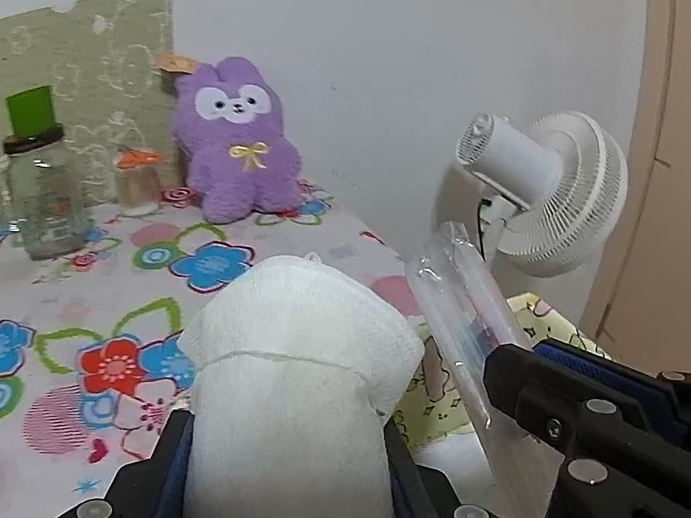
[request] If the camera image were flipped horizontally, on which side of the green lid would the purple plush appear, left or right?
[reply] Left
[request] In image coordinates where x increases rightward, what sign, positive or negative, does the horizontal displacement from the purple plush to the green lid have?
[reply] Negative
